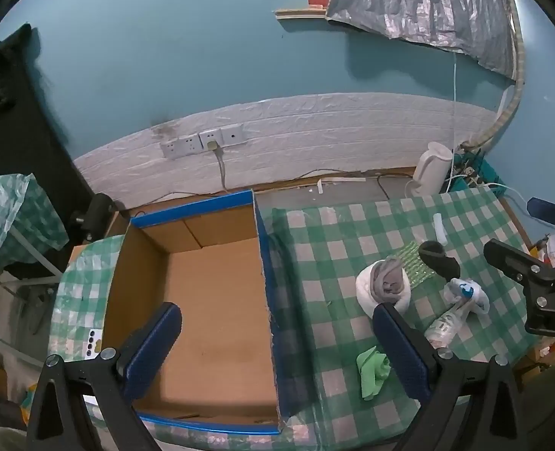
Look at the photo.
How far is point (294, 85) from where the picture was taken?
around 27.3 inches
How far is point (353, 160) from where the picture was taken?
around 37.6 inches
How far is point (306, 195) from where the picture was taken?
around 39.0 inches
How far is point (217, 56) from where the picture was taken?
around 22.9 inches
How far is point (289, 144) from where the picture was taken?
around 34.6 inches
